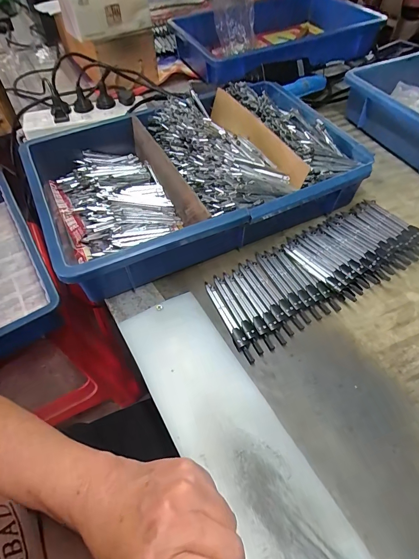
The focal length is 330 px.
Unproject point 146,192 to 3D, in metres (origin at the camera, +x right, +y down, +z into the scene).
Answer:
(-0.092, -0.126, 0.483)

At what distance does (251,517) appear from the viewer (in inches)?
10.59

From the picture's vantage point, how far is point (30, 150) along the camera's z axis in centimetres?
47.3

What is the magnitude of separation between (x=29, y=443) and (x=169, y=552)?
13.2 centimetres

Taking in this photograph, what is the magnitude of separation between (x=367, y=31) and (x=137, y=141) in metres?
0.562

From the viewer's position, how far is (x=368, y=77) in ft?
1.914

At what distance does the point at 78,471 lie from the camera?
22.9 centimetres

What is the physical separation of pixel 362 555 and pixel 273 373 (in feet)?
0.507

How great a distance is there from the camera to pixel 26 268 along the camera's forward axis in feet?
2.080

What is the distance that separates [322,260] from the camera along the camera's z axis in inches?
16.53

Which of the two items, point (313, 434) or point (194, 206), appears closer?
point (313, 434)

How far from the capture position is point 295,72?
63.2 centimetres

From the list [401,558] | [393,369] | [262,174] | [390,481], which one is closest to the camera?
[401,558]

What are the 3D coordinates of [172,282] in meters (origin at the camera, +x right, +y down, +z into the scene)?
(-0.046, 0.004, 0.417)

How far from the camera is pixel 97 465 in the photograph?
23.5 centimetres

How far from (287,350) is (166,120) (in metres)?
0.376

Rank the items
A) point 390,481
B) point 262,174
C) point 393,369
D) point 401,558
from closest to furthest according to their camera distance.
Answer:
point 401,558 → point 390,481 → point 393,369 → point 262,174

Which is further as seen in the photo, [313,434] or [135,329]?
[135,329]

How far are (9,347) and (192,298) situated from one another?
0.345m

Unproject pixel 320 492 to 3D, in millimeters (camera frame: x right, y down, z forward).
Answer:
(92, 176, 277)

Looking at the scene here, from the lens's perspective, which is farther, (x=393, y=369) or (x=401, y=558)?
(x=393, y=369)

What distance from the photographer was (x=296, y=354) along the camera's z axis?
0.362m

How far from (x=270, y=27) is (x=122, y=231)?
0.689 m
